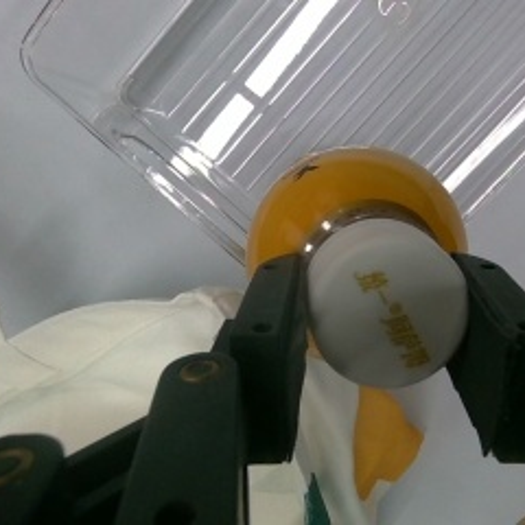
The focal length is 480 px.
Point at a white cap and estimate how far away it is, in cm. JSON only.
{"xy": [386, 283], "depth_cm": 8.9}
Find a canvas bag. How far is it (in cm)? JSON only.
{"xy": [57, 381], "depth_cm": 22.4}
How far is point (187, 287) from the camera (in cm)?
25.7
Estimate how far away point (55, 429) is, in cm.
23.1
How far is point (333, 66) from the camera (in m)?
0.236
